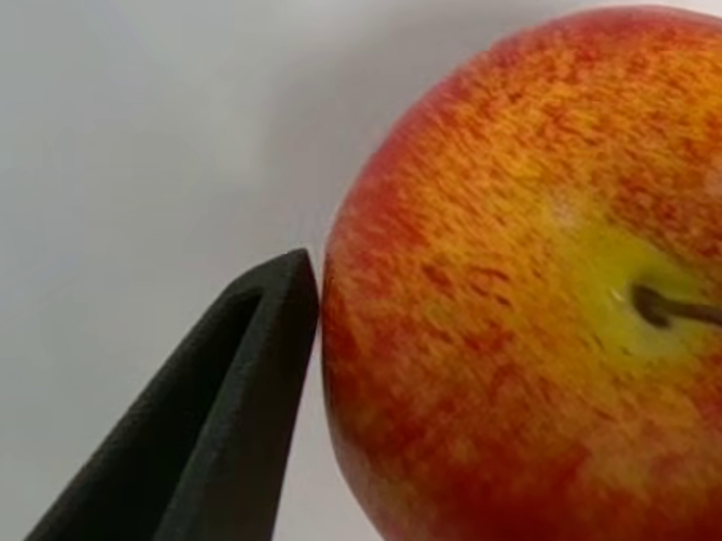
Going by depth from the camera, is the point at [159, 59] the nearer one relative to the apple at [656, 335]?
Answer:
no
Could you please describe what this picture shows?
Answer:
A close-up of a red and yellow apple with a brown stem on a pale surface, with a dark gripper finger beside it.
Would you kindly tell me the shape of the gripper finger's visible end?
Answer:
It tapers to a narrow tip.
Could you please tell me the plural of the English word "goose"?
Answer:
Geese
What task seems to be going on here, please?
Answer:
Possibly grasping a piece of fruit
